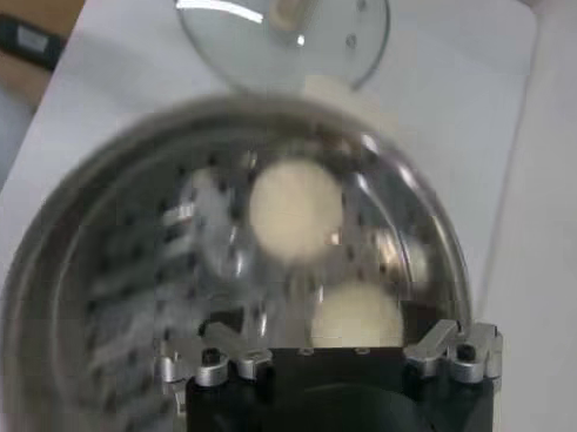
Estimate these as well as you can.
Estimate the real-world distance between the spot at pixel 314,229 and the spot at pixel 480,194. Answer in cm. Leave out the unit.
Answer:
36.4
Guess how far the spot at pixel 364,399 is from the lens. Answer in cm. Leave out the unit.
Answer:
13.3
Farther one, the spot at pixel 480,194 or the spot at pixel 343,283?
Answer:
spot at pixel 480,194
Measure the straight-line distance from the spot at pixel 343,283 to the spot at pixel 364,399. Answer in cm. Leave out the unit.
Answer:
18.5
